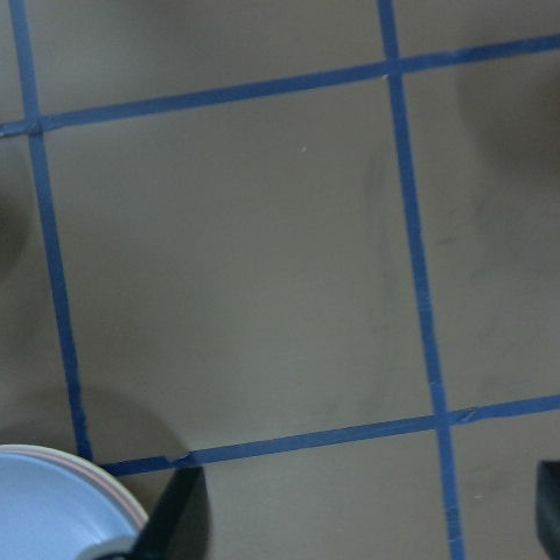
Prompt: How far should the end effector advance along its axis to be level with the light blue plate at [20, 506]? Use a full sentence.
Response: Along the tool axis, the light blue plate at [20, 506] sits beyond the tool tip by 19 cm.

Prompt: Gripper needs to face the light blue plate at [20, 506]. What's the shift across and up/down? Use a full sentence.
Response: You point straight at the light blue plate at [20, 506] after moving 22 cm left and 11 cm down.

